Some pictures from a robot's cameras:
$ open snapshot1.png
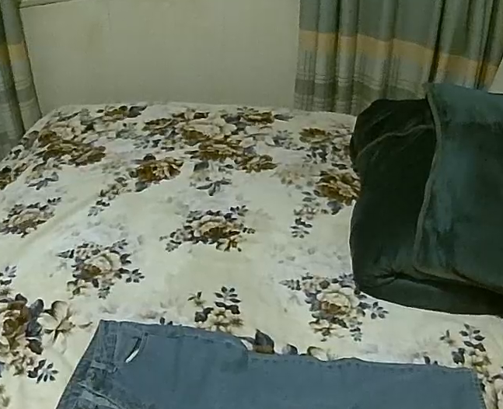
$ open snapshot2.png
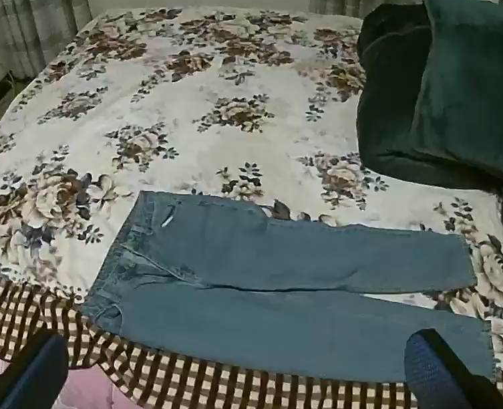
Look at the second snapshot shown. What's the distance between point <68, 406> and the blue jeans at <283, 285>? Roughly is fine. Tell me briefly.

I'd say 0.5 metres.

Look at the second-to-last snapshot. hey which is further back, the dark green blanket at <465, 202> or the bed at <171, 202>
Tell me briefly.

The bed is further away.

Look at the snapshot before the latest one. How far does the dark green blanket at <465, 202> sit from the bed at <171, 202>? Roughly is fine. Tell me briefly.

My estimate is 0.8 metres.

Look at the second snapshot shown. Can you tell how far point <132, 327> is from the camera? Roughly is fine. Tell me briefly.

It's 0.8 metres away.

